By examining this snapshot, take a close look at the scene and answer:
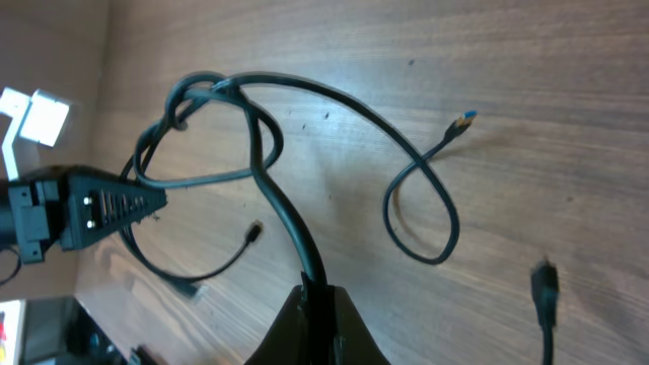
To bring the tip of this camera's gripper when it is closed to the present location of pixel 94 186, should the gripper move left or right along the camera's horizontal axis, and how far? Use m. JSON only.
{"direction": "left", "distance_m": 0.189}

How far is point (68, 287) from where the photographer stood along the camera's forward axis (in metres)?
0.887

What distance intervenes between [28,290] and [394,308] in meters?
0.965

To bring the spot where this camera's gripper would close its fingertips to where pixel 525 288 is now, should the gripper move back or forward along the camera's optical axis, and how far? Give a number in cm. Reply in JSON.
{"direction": "forward", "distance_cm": 17.2}

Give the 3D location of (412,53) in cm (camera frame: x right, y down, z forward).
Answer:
(9.3, -13.2, 33.6)

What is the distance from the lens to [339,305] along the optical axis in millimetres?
78

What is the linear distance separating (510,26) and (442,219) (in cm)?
17.9

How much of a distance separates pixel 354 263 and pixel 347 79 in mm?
210

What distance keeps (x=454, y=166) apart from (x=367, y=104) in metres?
0.118

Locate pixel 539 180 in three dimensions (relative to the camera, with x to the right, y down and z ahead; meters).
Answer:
(0.178, -0.001, 0.265)

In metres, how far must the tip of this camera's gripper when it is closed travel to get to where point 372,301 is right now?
0.277

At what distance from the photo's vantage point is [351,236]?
0.369 m

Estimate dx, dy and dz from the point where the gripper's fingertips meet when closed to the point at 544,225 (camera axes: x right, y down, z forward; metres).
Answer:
(0.179, 0.000, 0.166)

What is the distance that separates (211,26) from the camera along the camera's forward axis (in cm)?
55.6

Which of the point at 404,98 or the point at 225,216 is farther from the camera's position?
the point at 225,216

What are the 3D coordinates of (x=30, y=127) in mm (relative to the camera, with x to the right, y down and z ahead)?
(-221, -41, 248)

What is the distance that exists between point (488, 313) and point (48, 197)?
369 millimetres

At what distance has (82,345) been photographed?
201.1 centimetres

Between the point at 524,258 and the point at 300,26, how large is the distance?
36.8 centimetres

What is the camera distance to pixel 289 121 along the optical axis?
0.435 m

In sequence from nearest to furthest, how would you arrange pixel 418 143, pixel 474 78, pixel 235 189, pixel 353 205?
pixel 474 78 < pixel 418 143 < pixel 353 205 < pixel 235 189

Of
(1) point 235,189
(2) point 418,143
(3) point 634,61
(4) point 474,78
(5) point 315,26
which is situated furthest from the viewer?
(1) point 235,189

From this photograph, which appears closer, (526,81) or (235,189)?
(526,81)

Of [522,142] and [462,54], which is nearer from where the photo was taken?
[522,142]

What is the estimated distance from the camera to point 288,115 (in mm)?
437

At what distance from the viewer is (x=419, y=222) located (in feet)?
1.060

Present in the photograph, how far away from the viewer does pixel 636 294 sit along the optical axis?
0.228m
